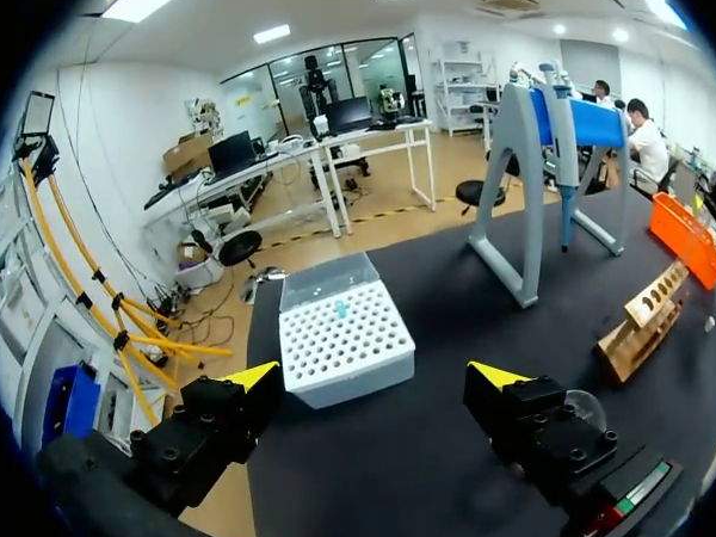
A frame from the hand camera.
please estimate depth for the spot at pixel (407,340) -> 23.0 centimeters
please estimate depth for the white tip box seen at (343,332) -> 25.2 centimeters
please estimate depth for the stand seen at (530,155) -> 20.2 centimeters
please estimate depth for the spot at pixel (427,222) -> 187.3 centimeters
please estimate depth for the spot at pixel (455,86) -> 328.0 centimeters
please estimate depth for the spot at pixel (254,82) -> 399.1 centimeters
